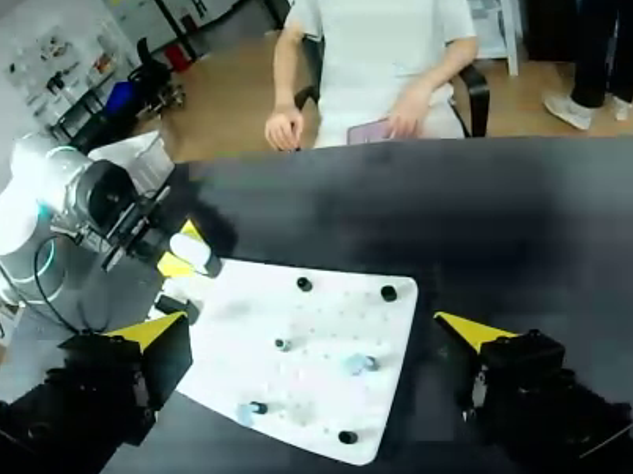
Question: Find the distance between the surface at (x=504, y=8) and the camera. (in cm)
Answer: approximately 123.3 cm

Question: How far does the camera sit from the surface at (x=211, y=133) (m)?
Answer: approximately 2.433 m

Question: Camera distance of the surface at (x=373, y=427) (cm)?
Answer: approximately 21.4 cm

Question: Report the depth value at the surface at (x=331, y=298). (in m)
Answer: approximately 0.295 m

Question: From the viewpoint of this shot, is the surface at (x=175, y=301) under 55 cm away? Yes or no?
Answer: yes

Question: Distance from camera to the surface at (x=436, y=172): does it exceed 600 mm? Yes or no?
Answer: no

